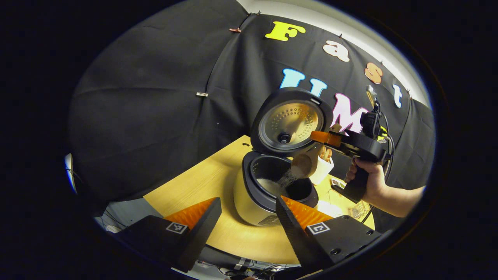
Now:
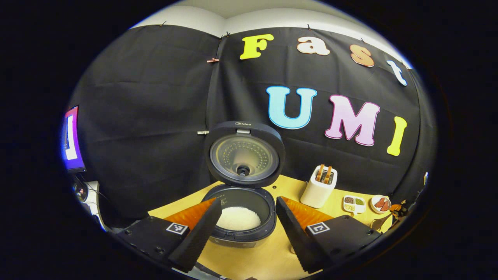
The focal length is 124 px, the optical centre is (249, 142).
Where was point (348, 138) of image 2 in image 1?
[340, 130]
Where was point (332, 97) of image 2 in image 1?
[337, 94]
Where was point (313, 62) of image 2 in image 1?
[333, 62]
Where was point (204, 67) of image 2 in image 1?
[225, 33]
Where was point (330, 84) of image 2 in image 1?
[339, 84]
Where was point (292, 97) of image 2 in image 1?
[305, 83]
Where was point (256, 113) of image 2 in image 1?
[266, 88]
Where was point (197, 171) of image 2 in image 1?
[183, 137]
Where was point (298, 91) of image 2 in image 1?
[311, 80]
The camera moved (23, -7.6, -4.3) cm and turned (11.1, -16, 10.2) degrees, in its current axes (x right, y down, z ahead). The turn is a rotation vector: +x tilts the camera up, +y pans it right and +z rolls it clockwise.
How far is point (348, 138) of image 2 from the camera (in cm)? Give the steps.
In image 1: (340, 130)
Lens distortion: too large to triangulate
Depth by eye ≈ 58.0 cm
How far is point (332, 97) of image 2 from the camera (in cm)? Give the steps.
In image 1: (337, 94)
Lens distortion: too large to triangulate
Depth by eye ≈ 58.6 cm
